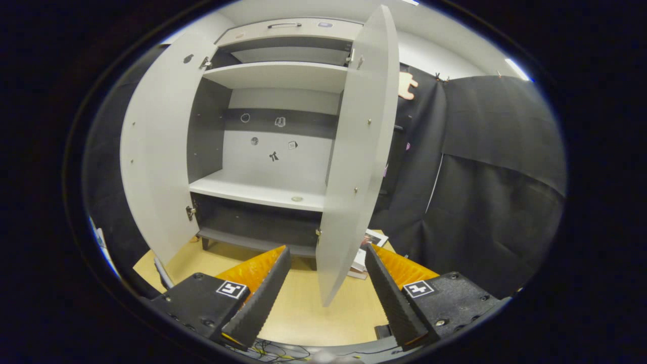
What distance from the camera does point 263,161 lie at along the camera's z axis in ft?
2.272

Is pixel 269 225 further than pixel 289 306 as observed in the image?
Yes

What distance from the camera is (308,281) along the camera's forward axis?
512 millimetres

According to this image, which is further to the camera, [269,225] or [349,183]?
[269,225]

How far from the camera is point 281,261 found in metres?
0.121

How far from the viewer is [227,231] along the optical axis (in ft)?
1.862

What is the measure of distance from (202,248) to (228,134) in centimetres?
64.1

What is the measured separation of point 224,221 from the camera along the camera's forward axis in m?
0.599

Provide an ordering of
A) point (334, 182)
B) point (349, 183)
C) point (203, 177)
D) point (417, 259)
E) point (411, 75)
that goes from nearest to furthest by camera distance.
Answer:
1. point (349, 183)
2. point (334, 182)
3. point (203, 177)
4. point (411, 75)
5. point (417, 259)

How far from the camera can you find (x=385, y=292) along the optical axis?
3.13 inches

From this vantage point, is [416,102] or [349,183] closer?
[349,183]

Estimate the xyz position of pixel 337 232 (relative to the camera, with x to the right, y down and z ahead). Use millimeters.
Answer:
(25, 99, 292)

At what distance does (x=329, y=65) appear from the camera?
0.334 meters

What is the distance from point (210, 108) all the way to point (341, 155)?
552 millimetres

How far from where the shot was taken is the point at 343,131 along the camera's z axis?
0.344 metres

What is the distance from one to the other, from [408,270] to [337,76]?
55.0cm

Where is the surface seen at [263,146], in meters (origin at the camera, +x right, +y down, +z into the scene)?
(-0.270, -0.202, 0.670)

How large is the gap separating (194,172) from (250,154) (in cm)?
28.6

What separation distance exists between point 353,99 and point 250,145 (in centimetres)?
54.9

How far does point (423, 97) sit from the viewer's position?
0.828m

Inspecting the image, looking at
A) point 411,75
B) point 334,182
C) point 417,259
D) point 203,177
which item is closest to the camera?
point 334,182

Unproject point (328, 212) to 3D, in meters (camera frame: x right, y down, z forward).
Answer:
(0.011, 0.076, 0.412)

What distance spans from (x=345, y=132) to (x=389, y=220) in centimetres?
101.7
